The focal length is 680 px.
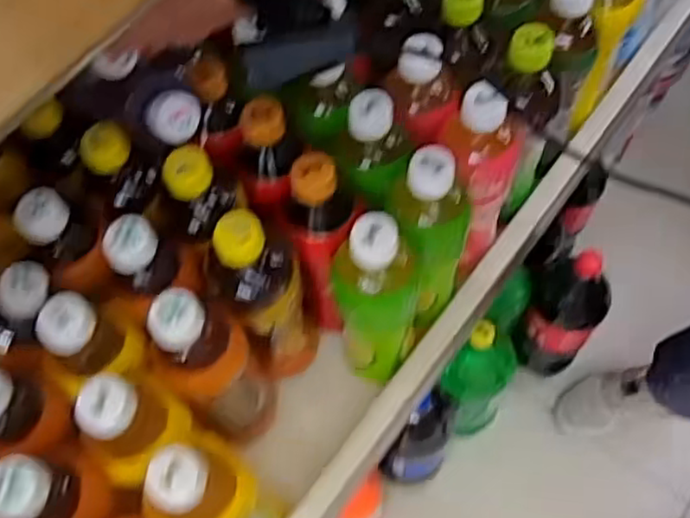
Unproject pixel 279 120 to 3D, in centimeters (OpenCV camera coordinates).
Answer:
(-4.7, -10.0, 49.2)

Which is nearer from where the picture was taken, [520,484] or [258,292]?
[258,292]

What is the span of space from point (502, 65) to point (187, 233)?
11.08 inches

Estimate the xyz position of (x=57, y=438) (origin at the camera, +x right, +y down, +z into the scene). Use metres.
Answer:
(-0.185, 0.115, 0.439)

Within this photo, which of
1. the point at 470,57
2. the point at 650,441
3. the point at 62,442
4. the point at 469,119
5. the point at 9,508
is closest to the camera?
the point at 9,508

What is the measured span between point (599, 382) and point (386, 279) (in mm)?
721

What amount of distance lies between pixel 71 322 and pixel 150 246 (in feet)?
0.224

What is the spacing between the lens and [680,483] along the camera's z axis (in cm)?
102.0

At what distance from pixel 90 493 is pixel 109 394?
0.076 metres

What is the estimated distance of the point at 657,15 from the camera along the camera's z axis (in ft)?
2.646

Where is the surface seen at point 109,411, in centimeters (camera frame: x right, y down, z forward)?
(-13.6, 8.8, 39.3)

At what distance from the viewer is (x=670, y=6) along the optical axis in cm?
81.1

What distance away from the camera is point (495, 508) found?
1073 mm

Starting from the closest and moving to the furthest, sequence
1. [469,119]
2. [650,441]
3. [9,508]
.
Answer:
[9,508] < [469,119] < [650,441]

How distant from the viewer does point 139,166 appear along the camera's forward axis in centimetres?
51.2

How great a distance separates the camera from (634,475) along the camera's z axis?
1035mm

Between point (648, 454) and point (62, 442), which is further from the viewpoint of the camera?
point (648, 454)

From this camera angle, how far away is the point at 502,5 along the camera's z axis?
0.578 meters

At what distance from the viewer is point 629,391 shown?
1.010m

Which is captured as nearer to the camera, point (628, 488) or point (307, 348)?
point (307, 348)

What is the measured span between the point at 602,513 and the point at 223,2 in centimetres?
97.4

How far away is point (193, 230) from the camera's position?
1.639 feet

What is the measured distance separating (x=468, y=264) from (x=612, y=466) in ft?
2.008
